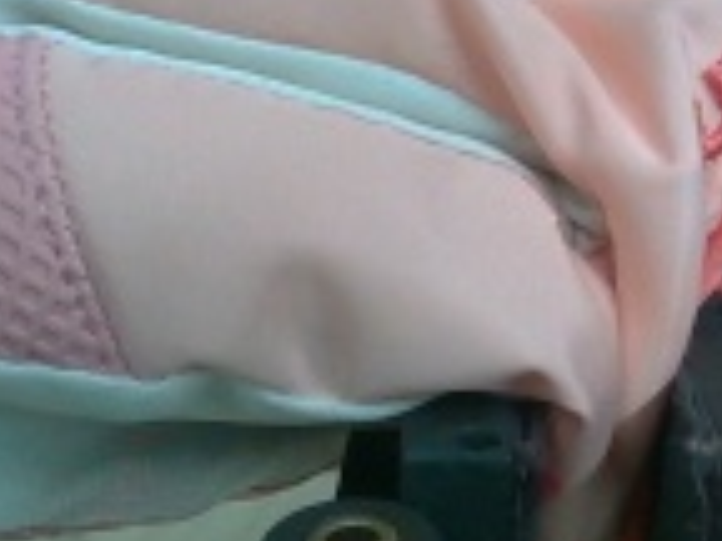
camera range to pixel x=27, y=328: 0.073 m.
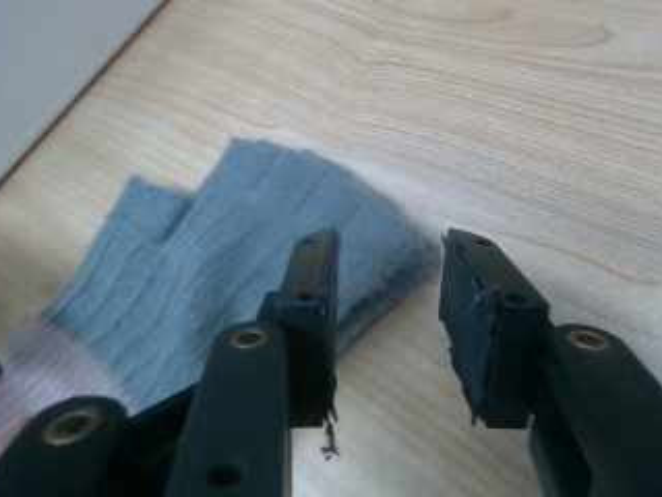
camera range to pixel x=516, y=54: 0.184 m.
